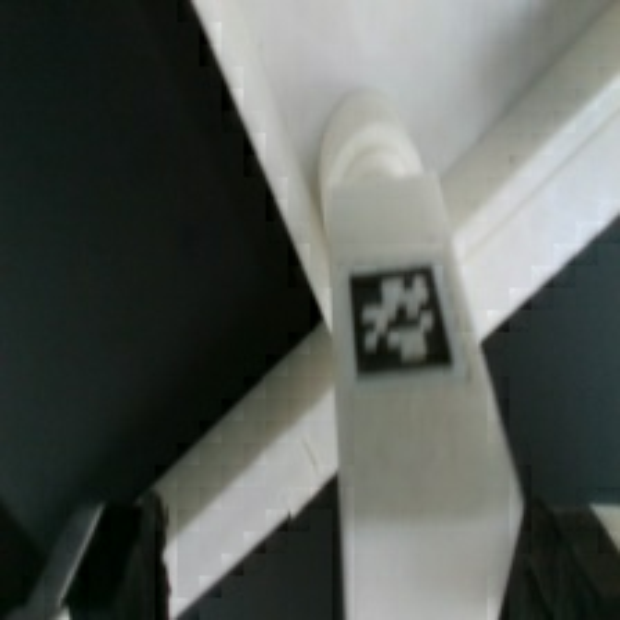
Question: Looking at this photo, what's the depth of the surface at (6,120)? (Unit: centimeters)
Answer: about 15.2 cm

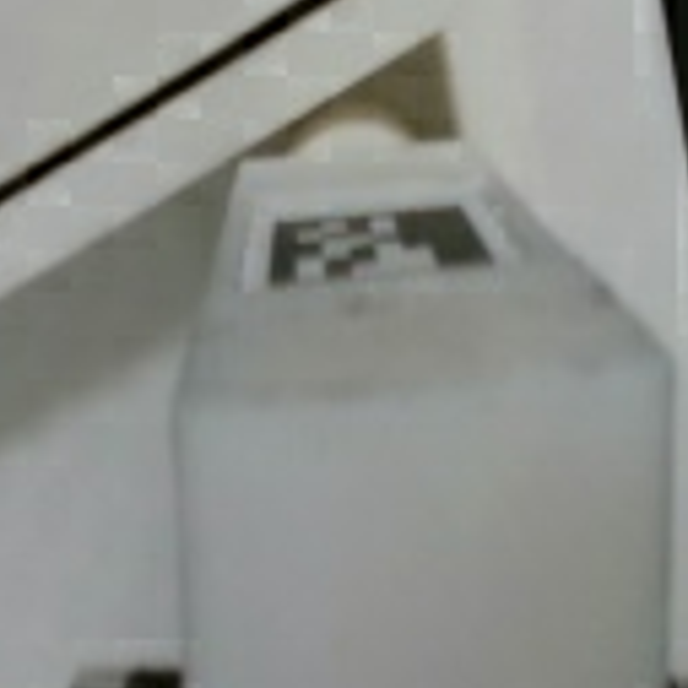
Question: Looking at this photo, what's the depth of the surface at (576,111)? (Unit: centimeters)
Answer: about 11.2 cm

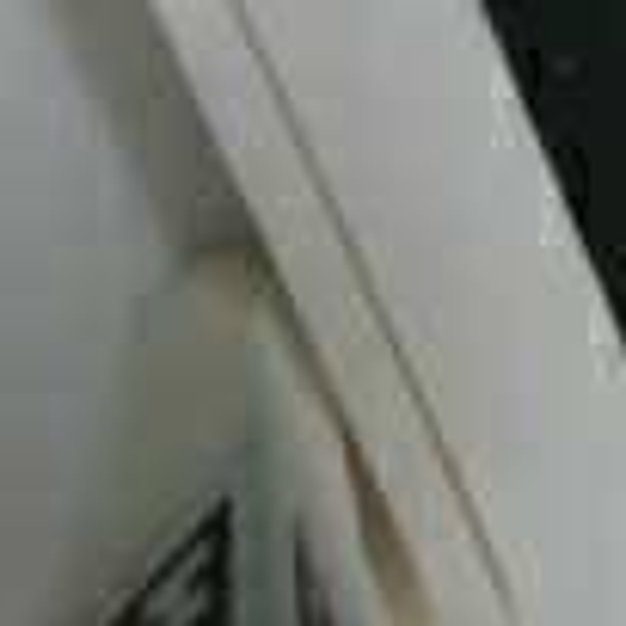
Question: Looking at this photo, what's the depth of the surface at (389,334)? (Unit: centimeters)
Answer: about 11.6 cm

